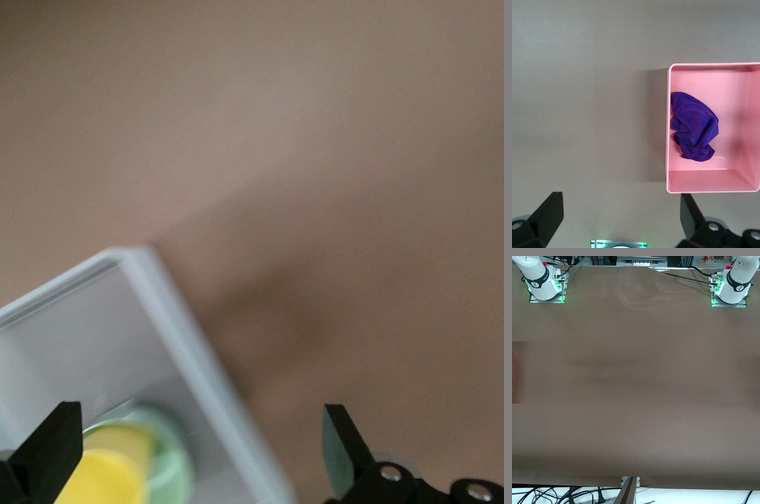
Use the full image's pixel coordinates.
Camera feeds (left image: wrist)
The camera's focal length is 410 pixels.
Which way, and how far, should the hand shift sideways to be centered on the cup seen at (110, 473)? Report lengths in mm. From here, 72 mm to the left.
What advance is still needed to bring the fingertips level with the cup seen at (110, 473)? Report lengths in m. The cup seen at (110, 473) is 0.105 m ahead.
